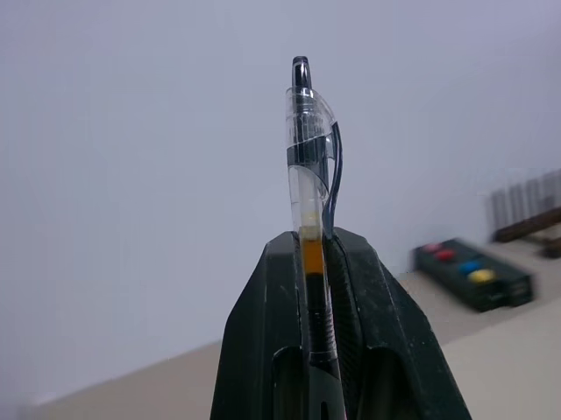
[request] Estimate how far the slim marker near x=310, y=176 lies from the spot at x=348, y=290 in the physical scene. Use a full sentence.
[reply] The distance separating the spot at x=348, y=290 and the slim marker near x=310, y=176 is roughly 1.5 inches.
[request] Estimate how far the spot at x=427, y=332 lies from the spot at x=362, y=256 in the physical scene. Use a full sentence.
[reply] The distance separating the spot at x=362, y=256 and the spot at x=427, y=332 is roughly 0.8 inches.
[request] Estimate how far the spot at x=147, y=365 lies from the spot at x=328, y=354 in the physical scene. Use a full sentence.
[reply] The distance separating the spot at x=328, y=354 and the spot at x=147, y=365 is roughly 21.6 inches.
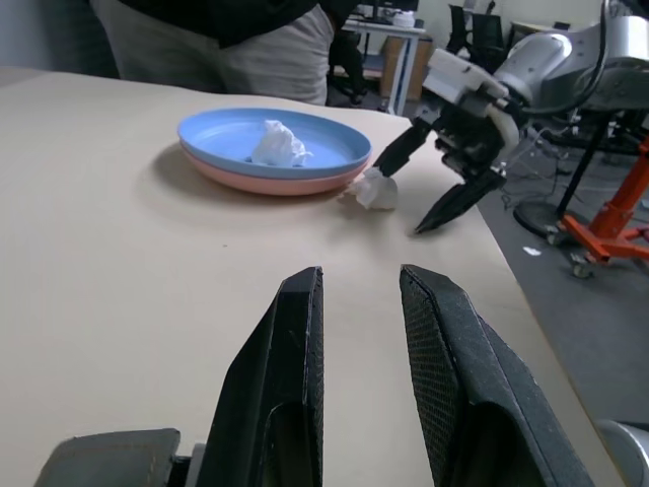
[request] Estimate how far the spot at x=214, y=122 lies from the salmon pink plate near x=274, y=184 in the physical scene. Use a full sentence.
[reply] The distance separating the salmon pink plate near x=274, y=184 and the spot at x=214, y=122 is roughly 5.9 inches.
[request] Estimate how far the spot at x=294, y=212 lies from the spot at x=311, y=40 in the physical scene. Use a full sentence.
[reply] The distance separating the spot at x=311, y=40 and the spot at x=294, y=212 is roughly 21.9 inches.
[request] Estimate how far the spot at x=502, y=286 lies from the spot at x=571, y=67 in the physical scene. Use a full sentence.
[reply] The distance separating the spot at x=571, y=67 and the spot at x=502, y=286 is roughly 7.7 inches.
